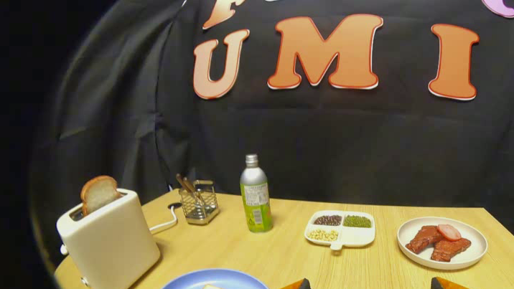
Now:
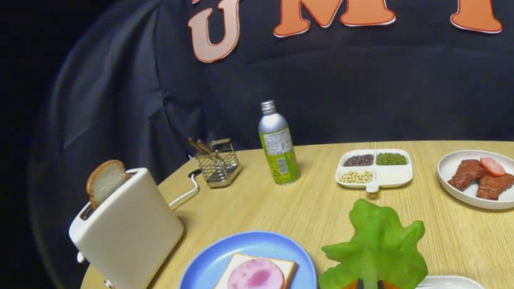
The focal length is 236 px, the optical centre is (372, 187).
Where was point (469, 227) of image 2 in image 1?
[420, 284]
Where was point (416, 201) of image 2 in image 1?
[375, 260]
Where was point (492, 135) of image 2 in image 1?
[456, 201]
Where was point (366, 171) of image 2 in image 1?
[333, 231]
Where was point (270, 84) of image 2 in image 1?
[257, 133]
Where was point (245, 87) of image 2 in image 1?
[233, 132]
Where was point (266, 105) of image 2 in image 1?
[250, 158]
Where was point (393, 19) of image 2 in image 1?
[375, 83]
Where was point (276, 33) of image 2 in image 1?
[270, 83]
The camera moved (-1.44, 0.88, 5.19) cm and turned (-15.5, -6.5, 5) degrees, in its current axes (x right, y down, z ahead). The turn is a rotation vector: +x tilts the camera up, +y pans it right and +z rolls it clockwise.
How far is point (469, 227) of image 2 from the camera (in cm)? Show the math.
Match in image 1: (420, 284)
Lens distortion: too large to triangulate
Depth: about 34.8 cm
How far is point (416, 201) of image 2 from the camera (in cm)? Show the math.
Match in image 1: (375, 260)
Lens distortion: too large to triangulate
Depth: about 42.3 cm
